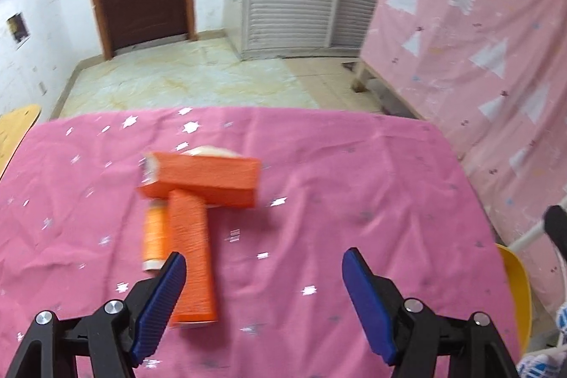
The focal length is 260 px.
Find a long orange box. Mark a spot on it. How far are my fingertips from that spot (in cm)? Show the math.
Where the fingertips would meet: pixel (261, 256), depth ≈ 13.1 cm
Long orange box: pixel (224, 181), depth ≈ 17.9 cm
Ahead = object depth − fingertip depth = 17.9 − 13.1 = 4.8 cm
Right of the fingertips ≈ -2.6 cm
Down from the fingertips ≈ -4.0 cm
Straight-line distance = √(ahead² + right² + down²) = √(4.8² + (-2.6)² + (-4.0)²) = 6.8 cm
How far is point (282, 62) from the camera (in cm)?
189.7
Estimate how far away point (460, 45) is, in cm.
85.2
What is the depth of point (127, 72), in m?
1.765
